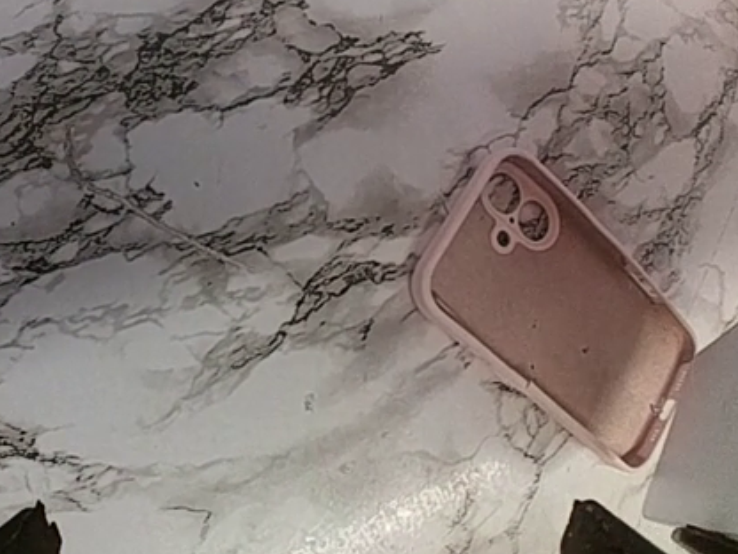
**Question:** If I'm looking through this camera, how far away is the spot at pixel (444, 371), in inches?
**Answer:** 8.8

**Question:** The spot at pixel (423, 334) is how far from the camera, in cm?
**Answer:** 21.9

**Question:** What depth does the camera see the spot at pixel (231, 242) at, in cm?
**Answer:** 19.3

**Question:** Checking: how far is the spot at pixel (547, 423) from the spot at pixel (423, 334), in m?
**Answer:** 0.073

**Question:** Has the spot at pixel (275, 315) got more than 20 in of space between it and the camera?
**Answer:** No.

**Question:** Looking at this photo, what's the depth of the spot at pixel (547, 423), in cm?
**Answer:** 24.2

